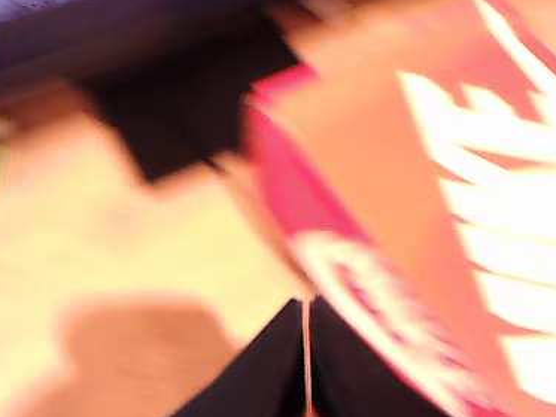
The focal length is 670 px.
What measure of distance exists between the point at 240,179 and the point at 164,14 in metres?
0.152

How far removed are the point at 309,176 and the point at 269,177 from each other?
0.060m

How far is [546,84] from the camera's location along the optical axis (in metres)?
0.461

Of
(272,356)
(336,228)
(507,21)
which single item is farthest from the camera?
(507,21)

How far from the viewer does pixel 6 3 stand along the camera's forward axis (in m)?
0.370

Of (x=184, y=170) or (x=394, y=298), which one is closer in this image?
(x=394, y=298)

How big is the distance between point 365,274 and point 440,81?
0.144 metres

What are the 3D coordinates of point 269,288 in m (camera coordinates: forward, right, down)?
(0.491, -0.006, 0.058)

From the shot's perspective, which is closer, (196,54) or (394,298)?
(394,298)

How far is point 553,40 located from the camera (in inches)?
25.10

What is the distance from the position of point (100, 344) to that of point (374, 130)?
0.765 feet

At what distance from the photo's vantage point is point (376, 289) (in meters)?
0.413

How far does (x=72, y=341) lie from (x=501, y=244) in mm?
286

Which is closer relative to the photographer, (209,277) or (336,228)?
(336,228)

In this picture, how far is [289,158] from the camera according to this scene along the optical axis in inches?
16.87

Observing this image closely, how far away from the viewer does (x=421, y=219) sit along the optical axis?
40.0 centimetres

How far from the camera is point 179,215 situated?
51.6cm

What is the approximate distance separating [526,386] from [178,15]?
0.308m

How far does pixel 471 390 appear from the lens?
1.213 feet

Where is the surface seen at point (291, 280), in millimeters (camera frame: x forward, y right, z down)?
(496, 10, 53)

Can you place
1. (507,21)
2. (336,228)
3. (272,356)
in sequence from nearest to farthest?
(272,356), (336,228), (507,21)

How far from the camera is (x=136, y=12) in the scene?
422mm

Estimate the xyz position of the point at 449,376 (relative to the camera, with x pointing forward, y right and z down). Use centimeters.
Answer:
(38.6, 9.7, 9.5)
